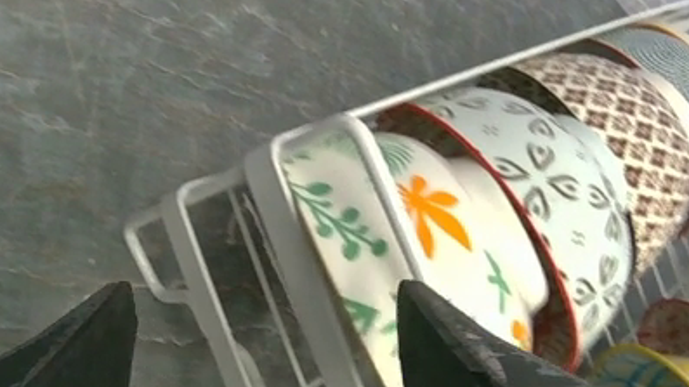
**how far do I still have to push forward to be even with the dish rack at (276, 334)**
Approx. 6.9 cm

